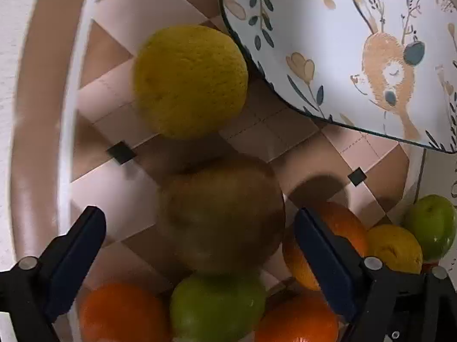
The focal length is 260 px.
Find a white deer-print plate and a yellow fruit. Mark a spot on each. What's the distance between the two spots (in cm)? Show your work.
White deer-print plate: at (347, 16), depth ≈ 15.6 cm
Yellow fruit: at (190, 80), depth ≈ 10.6 cm
Gap in the image plane ≈ 12.9 cm
Depth gap = 15.6 - 10.6 = 5.0 cm
Straight-line distance = √(gap in the image plane² + depth gap²) = √(12.9² + 5.0²) = 13.8 cm
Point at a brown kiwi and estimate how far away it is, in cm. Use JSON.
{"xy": [223, 213], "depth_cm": 10.9}
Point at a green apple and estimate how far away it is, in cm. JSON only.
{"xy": [216, 310], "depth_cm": 12.2}
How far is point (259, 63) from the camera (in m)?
0.133
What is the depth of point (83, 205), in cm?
15.7
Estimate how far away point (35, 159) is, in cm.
15.3
